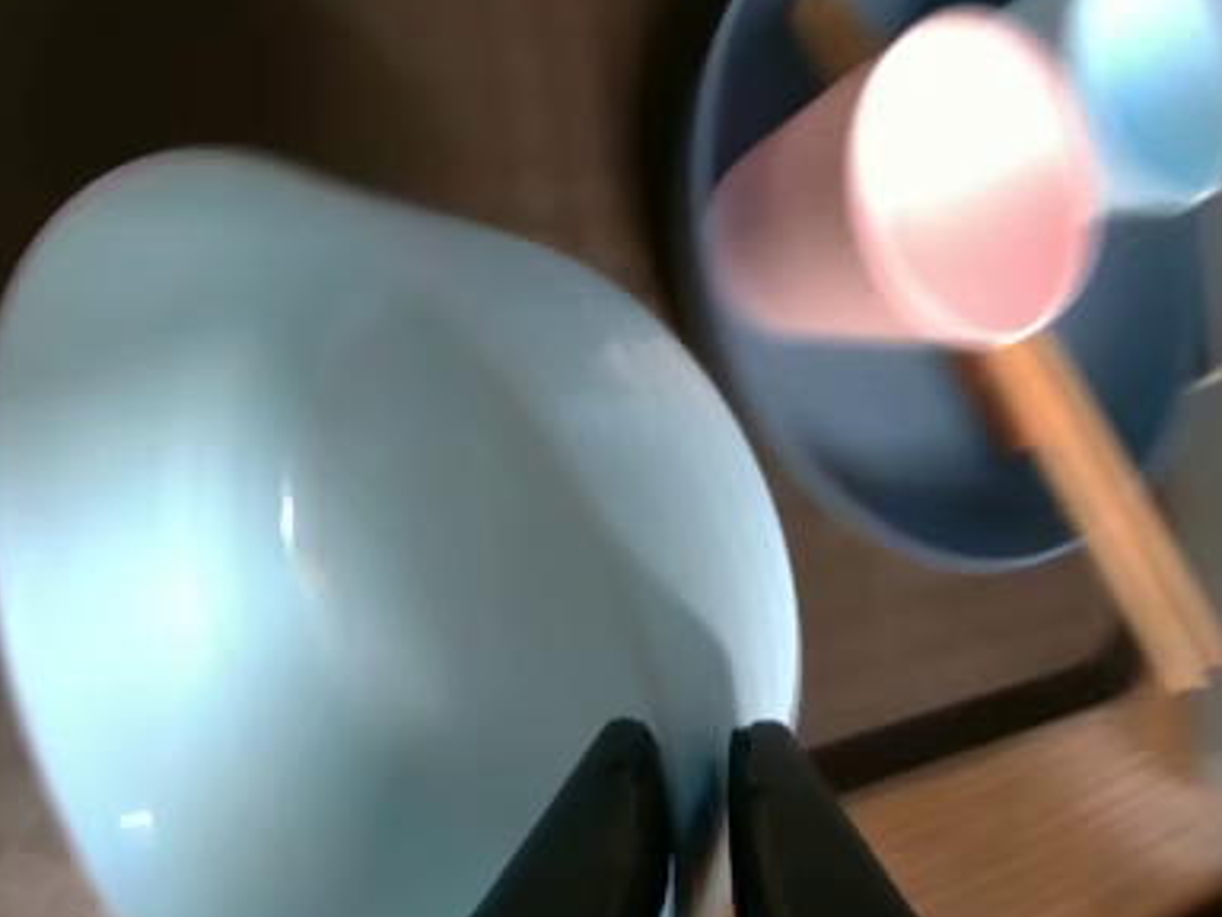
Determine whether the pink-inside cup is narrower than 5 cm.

no

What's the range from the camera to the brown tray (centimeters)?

I'd estimate 22.2 cm.

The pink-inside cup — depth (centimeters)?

I'd estimate 23.7 cm.

